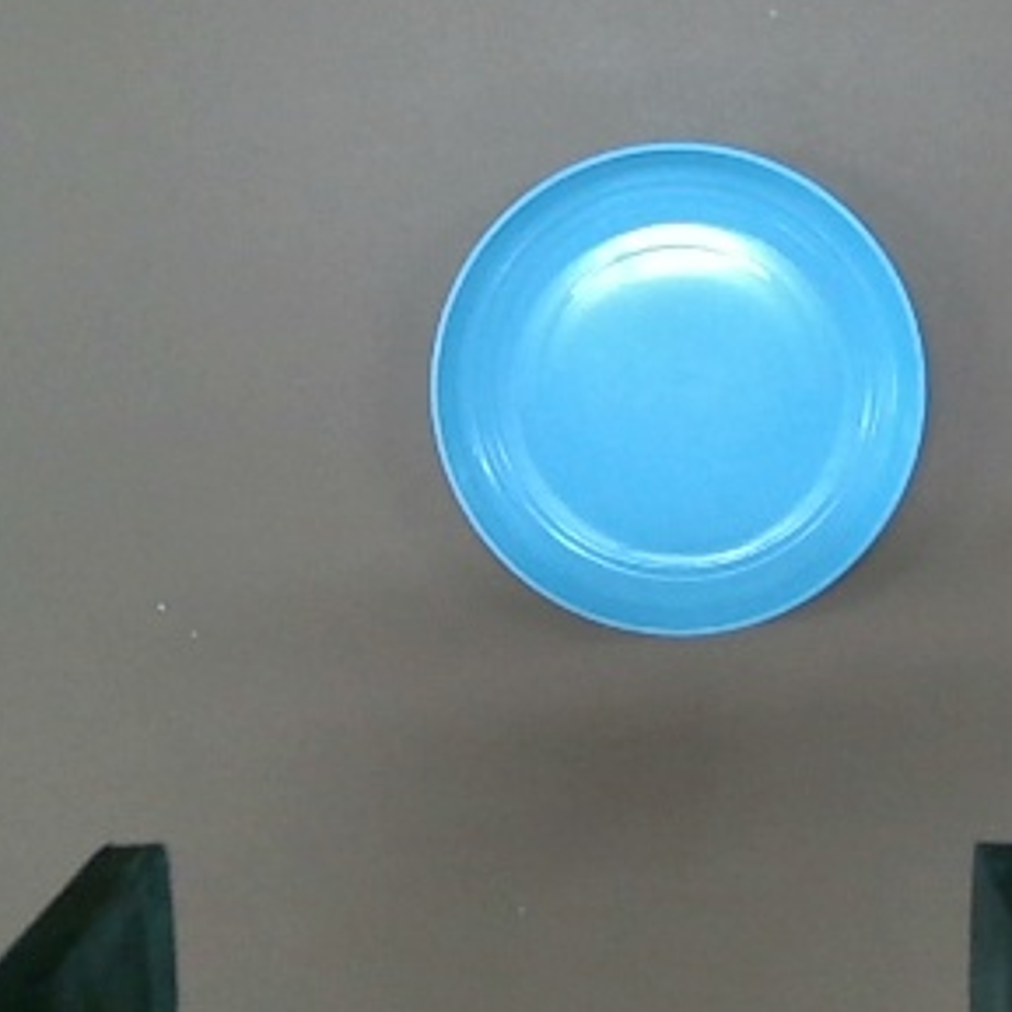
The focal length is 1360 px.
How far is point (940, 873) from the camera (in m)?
0.577
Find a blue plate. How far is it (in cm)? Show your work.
Location: (677, 348)
Opposite edges: (432, 390), (922, 390)
Size in pixels = 922 - 432 = 490 px
Physical size ≈ 19.7 cm
Distance = focal length * physical size / size in pixels = 1360 * 19.7 / 490 = 54.7 cm
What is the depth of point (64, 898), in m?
0.134
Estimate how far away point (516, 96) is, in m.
0.562
